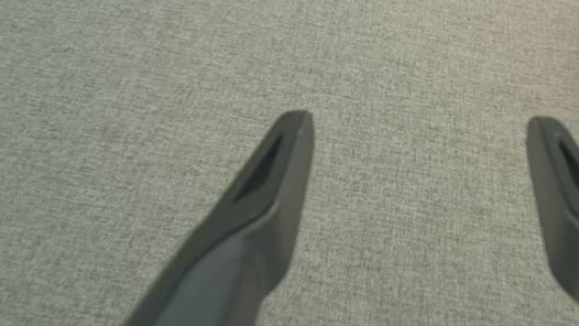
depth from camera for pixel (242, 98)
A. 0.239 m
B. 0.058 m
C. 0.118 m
A

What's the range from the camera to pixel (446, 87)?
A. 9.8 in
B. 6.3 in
A

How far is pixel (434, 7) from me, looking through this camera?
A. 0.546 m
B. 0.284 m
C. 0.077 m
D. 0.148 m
B

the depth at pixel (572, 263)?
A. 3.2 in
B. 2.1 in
A

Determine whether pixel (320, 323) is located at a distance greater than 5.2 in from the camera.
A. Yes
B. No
A

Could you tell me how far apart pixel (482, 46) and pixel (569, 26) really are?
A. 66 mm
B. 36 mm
A

